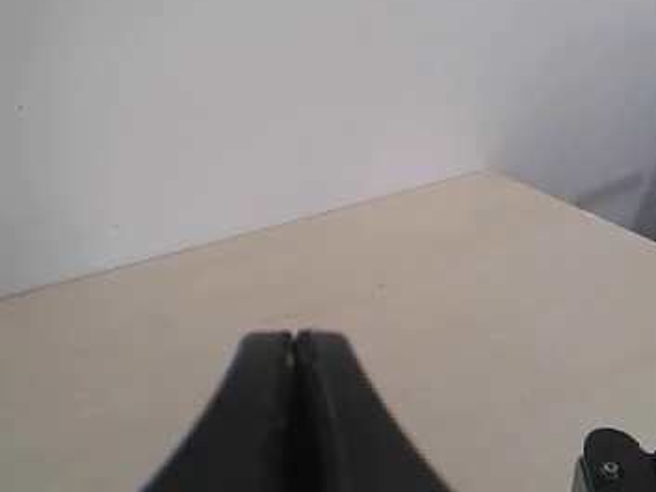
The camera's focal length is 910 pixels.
What's the z-distance of the spot at (108, 195) from the camera? Measure in metres. Format: JSON

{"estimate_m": 0.782}

What's the z-distance of the spot at (341, 400) from the camera? Measure in metres. Format: JSON

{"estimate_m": 0.098}

What's the z-distance of the spot at (413, 58) from the camera? Measure in metres. Format: JSON

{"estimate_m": 0.978}

What's the z-distance of the spot at (552, 355) from the camera? Measure in metres. Format: JSON

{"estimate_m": 0.786}

What's the z-distance of the spot at (246, 231) from the camera? Measure in metres. Format: JSON

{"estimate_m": 0.915}

What's the z-distance of the spot at (474, 309) from the camera? Measure in metres. Format: JSON

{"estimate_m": 0.840}

The spot at (638, 338) from the spot at (108, 195), distance? Measure in metres. Format: JSON

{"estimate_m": 0.478}

The spot at (638, 338): less than 2 metres from camera? Format: JSON

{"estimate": true}

